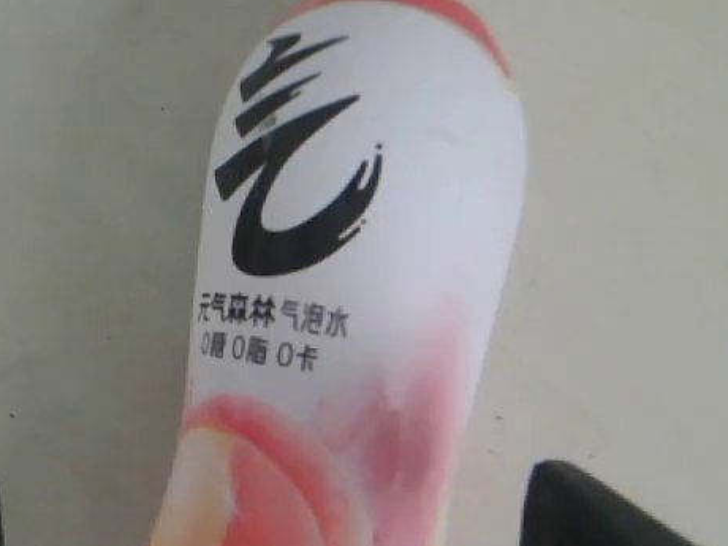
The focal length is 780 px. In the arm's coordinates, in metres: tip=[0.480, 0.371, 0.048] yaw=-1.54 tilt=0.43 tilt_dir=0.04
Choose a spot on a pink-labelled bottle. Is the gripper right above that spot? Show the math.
Pink-labelled bottle: pixel (363, 206)
Spot straight below the gripper: (255, 491)
Gap right in the image ≈ 0.019 m
Gap up in the image ≈ 0.049 m
Image right, in the arm's axes = (cos(yaw), sin(yaw)) = (cos(-1.54), sin(-1.54)) = (0.031, -1.000)
Image up, in the arm's axes = (-sin(yaw), cos(yaw)) = (1.000, 0.031)
Move = gap right × image right + gap up × image up = 0.019 × (0.031, -1.000) + 0.049 × (1.000, 0.031) = (0.050, -0.017) m
Goal = tip + move = (0.480, 0.371) + (0.050, -0.017) = (0.530, 0.354) m
Distance to move = √(0.050² + (-0.017)²) = 0.053 m
Lined up (within 0.02 m)? 0.053 ≥ 0.02, so no
